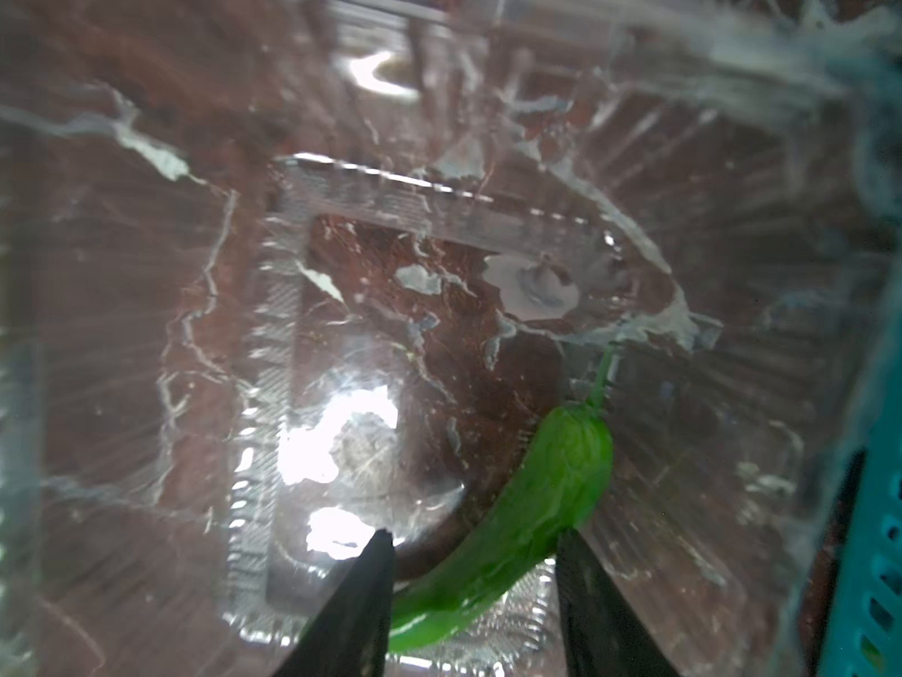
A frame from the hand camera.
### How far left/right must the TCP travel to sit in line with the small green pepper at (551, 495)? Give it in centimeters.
2.0 centimeters to the right

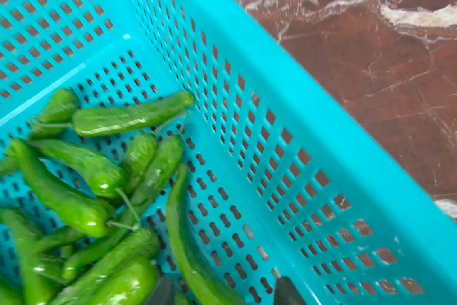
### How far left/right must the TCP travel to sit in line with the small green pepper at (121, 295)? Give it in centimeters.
5.8 centimeters to the left

